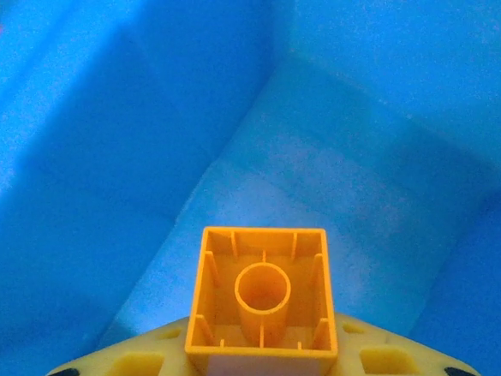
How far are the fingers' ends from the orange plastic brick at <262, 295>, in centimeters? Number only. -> 1.1
